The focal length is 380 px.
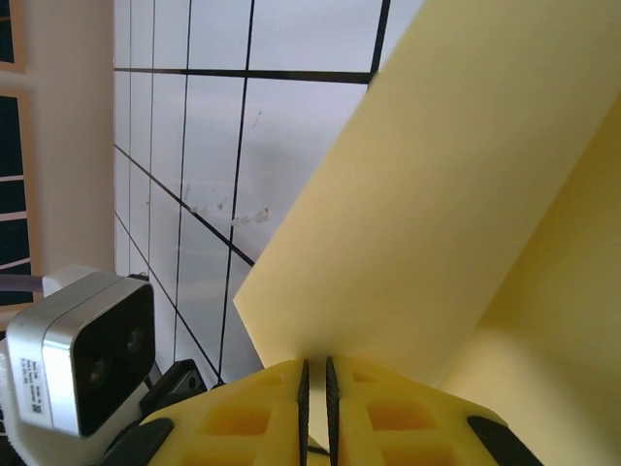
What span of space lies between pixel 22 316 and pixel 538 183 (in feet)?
0.466

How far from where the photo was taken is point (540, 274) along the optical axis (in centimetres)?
9.2

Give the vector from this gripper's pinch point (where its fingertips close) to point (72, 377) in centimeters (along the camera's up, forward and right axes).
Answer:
(-0.7, 1.8, -7.2)

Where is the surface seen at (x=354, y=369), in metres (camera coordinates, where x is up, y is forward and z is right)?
(-0.028, 0.081, 0.009)

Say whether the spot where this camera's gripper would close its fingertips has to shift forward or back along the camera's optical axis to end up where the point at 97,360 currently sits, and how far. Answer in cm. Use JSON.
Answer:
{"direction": "forward", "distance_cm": 2.7}

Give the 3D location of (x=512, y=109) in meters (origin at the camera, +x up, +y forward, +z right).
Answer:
(0.025, 0.074, 0.040)

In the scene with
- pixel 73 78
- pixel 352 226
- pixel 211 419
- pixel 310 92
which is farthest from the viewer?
pixel 73 78

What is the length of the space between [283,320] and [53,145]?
0.584 meters

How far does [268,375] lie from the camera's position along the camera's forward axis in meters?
0.080

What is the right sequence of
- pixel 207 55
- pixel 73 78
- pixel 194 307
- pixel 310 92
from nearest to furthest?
pixel 310 92, pixel 207 55, pixel 194 307, pixel 73 78

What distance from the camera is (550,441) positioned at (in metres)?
0.093

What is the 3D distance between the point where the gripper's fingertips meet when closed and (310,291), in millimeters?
21

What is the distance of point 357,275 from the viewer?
9.2cm

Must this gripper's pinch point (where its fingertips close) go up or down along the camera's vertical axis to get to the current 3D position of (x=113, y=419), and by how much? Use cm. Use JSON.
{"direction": "down", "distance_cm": 3.9}

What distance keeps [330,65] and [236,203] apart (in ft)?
0.345

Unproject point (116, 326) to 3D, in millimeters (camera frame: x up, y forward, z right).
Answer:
(-30, 128, -65)

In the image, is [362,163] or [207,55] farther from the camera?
[207,55]

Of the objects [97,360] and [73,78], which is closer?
[97,360]

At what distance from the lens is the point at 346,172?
88mm

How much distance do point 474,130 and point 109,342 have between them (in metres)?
0.124

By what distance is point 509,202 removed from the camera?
80mm

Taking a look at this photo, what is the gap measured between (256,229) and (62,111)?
481mm

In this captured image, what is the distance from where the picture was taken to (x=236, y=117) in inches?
8.78

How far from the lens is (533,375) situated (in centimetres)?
9.5

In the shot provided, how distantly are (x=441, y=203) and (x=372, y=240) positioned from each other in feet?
0.057

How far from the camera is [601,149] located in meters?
0.081
